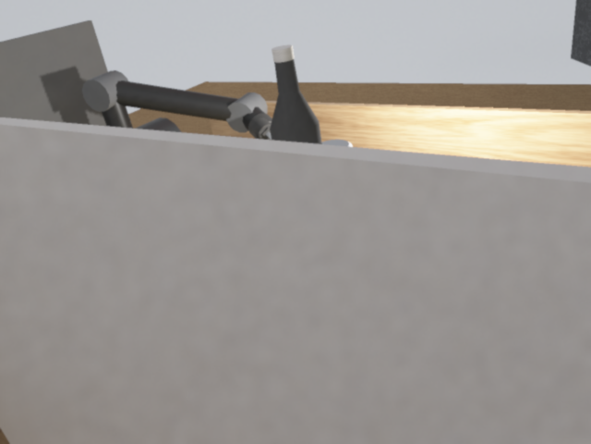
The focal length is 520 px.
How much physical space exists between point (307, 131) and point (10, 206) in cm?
41.7

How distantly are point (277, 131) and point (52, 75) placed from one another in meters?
0.952

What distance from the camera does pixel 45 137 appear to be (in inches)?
21.76

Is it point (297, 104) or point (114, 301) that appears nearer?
point (114, 301)

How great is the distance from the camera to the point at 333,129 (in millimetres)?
1617

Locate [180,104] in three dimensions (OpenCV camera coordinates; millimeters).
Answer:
(-308, -316, 1395)

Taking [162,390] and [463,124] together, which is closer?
[162,390]

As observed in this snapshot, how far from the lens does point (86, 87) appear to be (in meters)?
1.358

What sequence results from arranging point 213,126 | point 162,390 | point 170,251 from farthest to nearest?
1. point 213,126
2. point 162,390
3. point 170,251

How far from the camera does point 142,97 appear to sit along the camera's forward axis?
1.381 metres

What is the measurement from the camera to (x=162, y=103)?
1390mm

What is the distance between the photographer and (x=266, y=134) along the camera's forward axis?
4.299 feet

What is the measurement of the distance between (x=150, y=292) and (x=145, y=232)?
8.9cm

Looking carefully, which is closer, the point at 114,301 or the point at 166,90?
the point at 114,301

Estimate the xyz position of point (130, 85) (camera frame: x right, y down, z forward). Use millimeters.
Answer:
(-437, -361, 1380)

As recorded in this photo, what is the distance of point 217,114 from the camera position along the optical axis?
55.73 inches

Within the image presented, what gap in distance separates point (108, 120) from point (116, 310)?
88.7 cm

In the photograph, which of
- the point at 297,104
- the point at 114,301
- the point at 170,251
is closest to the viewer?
the point at 170,251

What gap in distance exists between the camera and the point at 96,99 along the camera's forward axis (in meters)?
1.366

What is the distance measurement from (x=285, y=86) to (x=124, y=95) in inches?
30.64

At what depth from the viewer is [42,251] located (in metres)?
0.698

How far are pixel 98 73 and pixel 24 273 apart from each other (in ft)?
3.064

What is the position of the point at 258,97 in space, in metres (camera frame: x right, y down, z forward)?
(-0.104, -0.346, 1.447)
